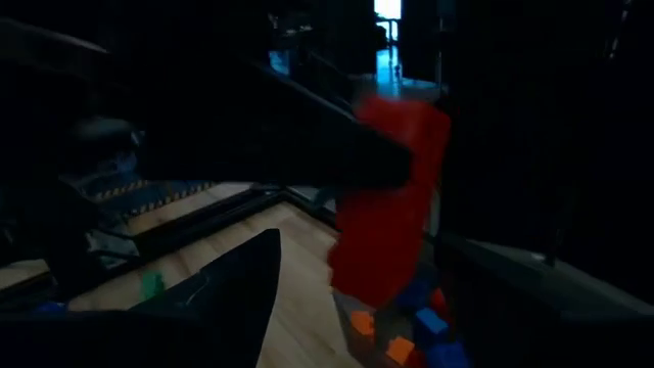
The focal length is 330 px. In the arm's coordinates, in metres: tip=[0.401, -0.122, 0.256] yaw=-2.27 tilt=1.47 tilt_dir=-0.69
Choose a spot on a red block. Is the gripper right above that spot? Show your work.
Red block: pixel (380, 215)
Going straight down, the gripper lands at: (362, 242)
Gap right in the picture ~ 0.007 m
Gap up in the picture ~ 0.009 m
Picture right, in the arm's axes = (cos(yaw), sin(yaw)) = (cos(-2.27), sin(-2.27)) = (-0.644, -0.765)
Picture up, in the arm's axes = (-sin(yaw), cos(yaw)) = (0.765, -0.644)
Move = gap right * picture right + gap up * picture up = 0.007 * (-0.644, -0.765) + 0.009 * (0.765, -0.644) = (0.002, -0.011) m
Target = tip + move = (0.401, -0.122) + (0.002, -0.011) = (0.403, -0.133) m
Length of the move = sqrt(0.002**2 + (-0.011)**2) = 0.011 m
Lined up (within 0.02 m)? 0.011 < 0.02, so yes
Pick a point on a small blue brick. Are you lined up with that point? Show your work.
Small blue brick: pixel (430, 326)
Going straight down, the gripper lands at: (362, 242)
Gap right in the picture ~ 0.068 m
Gap up in the picture ~ 0.158 m, after correcting for the viewing angle (in raw pixels, the point is below the landing spot)
Picture right, in the arm's axes = (cos(yaw), sin(yaw)) = (cos(-2.27), sin(-2.27)) = (-0.644, -0.765)
Picture up, in the arm's axes = (-sin(yaw), cos(yaw)) = (0.765, -0.644)
Move = gap right * picture right + gap up * picture up = 0.068 * (-0.644, -0.765) + 0.158 * (0.765, -0.644) = (0.077, -0.154) m
Target = tip + move = (0.401, -0.122) + (0.077, -0.154) = (0.478, -0.276) m
Length of the move = sqrt(0.077**2 + (-0.154)**2) = 0.172 m
Lined up (within 0.02 m)? 0.172 >= 0.02, so no
